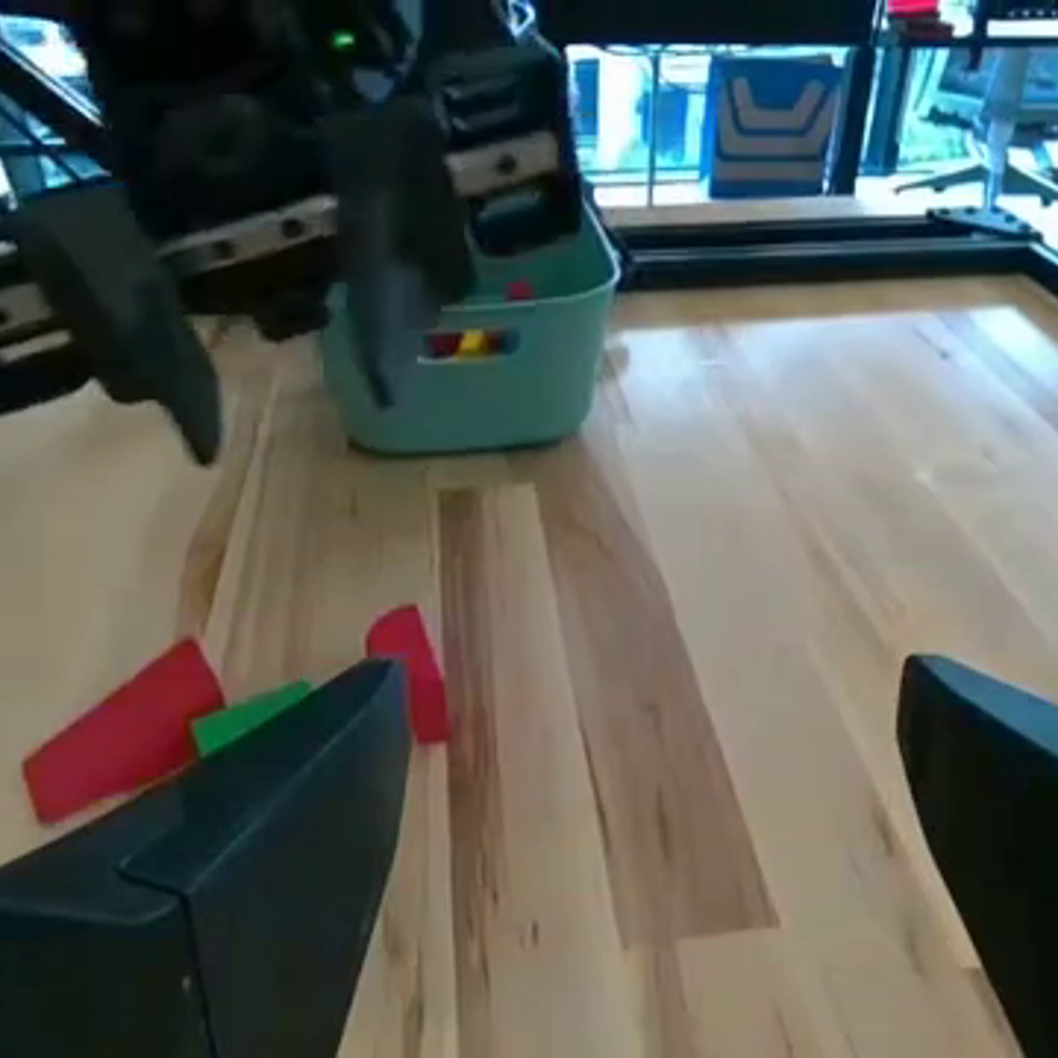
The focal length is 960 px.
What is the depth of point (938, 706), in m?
0.096
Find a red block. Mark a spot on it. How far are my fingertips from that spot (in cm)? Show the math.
Where the fingertips would meet: at (669, 695), depth: about 10.9 cm
Red block: at (124, 747), depth: about 29.4 cm
Forward = object depth - fingertip depth = 29.4 - 10.9 = 18.5 cm
Right of the fingertips: about -15.0 cm
Down from the fingertips: about 4.8 cm
Total distance = sqrt(forward^2 + right^2 + down^2) = sqrt(18.5^2 + (-15.0)^2 + 4.8^2) = 24.3 cm
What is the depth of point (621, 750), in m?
0.312
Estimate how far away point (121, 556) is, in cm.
39.2
